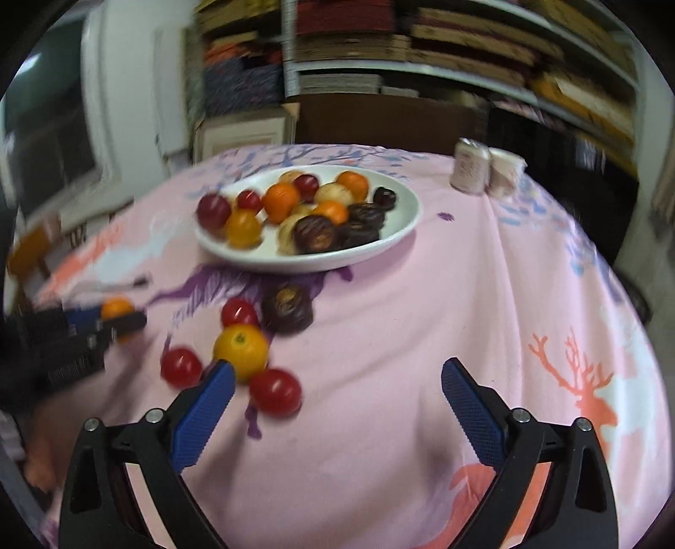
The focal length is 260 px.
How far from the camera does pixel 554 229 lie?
29.3 centimetres

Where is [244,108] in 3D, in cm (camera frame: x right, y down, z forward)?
(-53.3, -102.0, 114.2)

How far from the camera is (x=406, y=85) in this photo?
3.010ft

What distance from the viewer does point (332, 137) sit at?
1063mm

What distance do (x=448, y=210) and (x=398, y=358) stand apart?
10.20 inches

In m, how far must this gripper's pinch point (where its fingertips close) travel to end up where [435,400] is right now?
0.070

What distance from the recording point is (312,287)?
0.218 m

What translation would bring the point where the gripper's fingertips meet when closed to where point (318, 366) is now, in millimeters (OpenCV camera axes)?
(-15, 15, 38)

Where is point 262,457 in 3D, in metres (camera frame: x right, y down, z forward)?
(-0.044, 0.096, 0.121)

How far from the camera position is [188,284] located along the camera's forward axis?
0.228m

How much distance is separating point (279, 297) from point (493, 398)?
0.492ft

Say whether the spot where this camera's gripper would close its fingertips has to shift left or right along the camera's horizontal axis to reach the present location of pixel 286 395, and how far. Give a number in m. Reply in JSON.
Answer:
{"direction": "left", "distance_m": 0.029}

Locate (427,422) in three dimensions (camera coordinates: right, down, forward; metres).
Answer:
(0.053, 0.080, 0.135)

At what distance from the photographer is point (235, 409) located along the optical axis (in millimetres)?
143

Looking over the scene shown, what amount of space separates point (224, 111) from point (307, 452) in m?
1.682

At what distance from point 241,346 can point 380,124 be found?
3.815ft

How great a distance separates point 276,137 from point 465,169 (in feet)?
3.382

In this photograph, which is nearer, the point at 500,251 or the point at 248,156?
the point at 500,251

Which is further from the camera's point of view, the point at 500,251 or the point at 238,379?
the point at 500,251

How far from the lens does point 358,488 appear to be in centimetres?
10.7

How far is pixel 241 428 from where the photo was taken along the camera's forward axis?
0.438 ft

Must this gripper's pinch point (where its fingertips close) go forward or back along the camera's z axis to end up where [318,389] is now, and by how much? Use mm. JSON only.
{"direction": "forward", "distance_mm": 26}

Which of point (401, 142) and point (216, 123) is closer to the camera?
point (401, 142)

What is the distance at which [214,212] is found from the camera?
230 millimetres

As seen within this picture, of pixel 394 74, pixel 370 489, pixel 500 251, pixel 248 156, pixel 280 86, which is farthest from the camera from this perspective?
pixel 280 86

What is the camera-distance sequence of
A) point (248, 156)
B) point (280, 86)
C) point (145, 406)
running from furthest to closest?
point (280, 86) → point (248, 156) → point (145, 406)

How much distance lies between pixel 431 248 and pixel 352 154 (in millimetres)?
364
